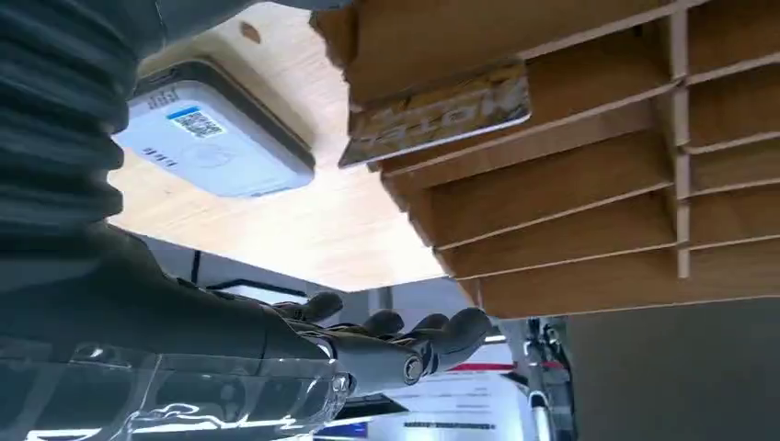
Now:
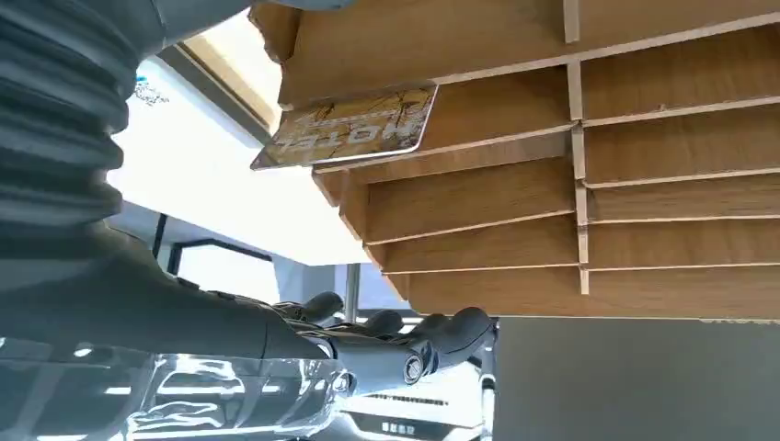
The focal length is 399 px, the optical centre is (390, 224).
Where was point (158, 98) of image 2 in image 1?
[209, 128]
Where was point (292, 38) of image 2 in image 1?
[353, 39]
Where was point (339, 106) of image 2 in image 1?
[417, 96]
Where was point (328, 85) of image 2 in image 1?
[402, 78]
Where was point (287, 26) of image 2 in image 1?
[346, 28]
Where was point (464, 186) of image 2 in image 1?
[540, 174]
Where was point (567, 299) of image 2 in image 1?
[661, 286]
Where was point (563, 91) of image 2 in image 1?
[660, 49]
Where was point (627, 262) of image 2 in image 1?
[735, 235]
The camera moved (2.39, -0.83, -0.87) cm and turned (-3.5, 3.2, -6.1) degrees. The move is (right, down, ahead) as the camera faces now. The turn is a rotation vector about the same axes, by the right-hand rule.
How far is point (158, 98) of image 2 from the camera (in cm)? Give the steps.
In image 1: (209, 128)
Lens distortion: small
Without the rotation = (209, 128) rotated by (3.5, -3.2, 6.1) degrees = (191, 78)
Parallax in x = 191 - 158 = 33 px
Pixels from centre = 191 - 390 = -199 px
Depth = (focal length * move right - pixels from centre * move ahead) / parallax = (399 * 2.39 - (-199) * (-0.87)) / 33 = (953.61 - 173.13) / 33 = 780.48 / 33 = 23.7 cm
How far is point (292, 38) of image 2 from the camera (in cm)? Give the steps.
In image 1: (353, 39)
Lens distortion: small
Without the rotation = (353, 39) rotated by (3.5, -3.2, 6.1) degrees = (351, 3)
Parallax in x = 351 - 292 = 59 px
Pixels from centre = 351 - 390 = -39 px
Depth = (focal length * move right - pixels from centre * move ahead) / parallax = (399 * 2.39 - (-39) * (-0.87)) / 59 = (953.61 - 33.93) / 59 = 919.68 / 59 = 15.6 cm
